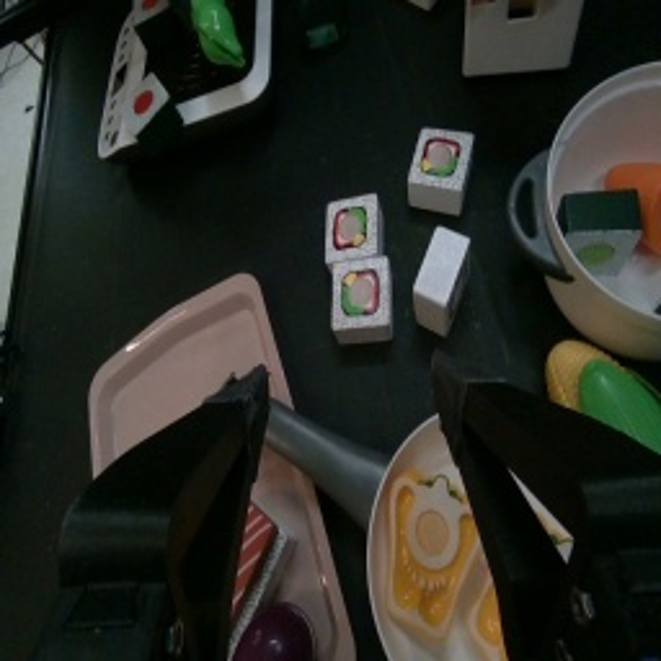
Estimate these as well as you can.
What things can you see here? Toy sushi blocks, a pink tray, a white pot, a pan with yellow pieces, toy corn, a dark purple rounded object, a white basket and black gripper fingers.
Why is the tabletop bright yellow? The tabletop isn't yellow; it's black.
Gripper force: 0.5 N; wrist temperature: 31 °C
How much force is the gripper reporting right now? The gripper is reporting a force of 0.5 N.
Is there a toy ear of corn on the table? Yes, there's a yellow toy corn cob with a green husk at the right.
In this image, is the pink tray at (161, 391) over 20 centimetres away from the camera? Yes.
